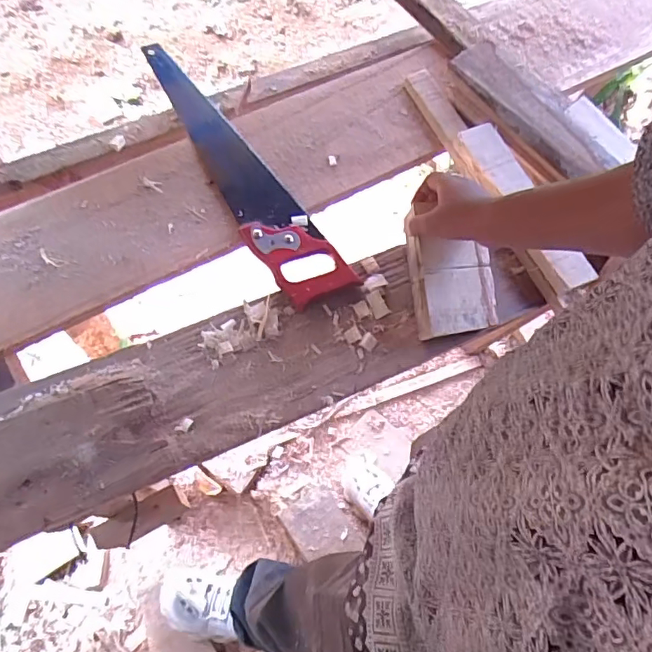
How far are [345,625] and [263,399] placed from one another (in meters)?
0.250

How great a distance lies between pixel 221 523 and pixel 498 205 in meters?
0.997

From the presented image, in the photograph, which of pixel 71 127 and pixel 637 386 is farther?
pixel 71 127

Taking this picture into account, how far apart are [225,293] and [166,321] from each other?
0.191 meters

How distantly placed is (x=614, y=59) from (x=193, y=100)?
0.701 metres

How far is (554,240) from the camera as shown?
0.513 meters

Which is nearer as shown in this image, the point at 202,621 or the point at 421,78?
the point at 421,78

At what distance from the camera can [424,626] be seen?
0.381 metres

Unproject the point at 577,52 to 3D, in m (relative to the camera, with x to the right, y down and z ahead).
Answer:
(0.424, -0.461, 0.882)

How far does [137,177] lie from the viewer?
2.275 feet

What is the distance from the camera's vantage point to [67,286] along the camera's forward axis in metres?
0.634

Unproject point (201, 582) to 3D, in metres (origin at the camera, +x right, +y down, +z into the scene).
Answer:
(-0.250, 0.516, 1.050)

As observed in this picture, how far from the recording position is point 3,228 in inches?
25.85

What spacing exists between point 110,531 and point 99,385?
240 mm

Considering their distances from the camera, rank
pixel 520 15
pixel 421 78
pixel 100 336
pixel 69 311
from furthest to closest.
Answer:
1. pixel 100 336
2. pixel 520 15
3. pixel 421 78
4. pixel 69 311

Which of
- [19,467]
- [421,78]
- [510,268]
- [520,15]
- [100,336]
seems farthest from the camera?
[100,336]

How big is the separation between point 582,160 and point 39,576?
1371 mm

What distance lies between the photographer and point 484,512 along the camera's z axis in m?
0.284

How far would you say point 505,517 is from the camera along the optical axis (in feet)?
0.870

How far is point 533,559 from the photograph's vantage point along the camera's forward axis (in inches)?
9.73

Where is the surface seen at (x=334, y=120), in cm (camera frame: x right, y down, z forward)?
(1.2, -29.5, 75.3)

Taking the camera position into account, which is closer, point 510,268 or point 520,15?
point 510,268

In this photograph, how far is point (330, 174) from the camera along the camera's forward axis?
0.728 m
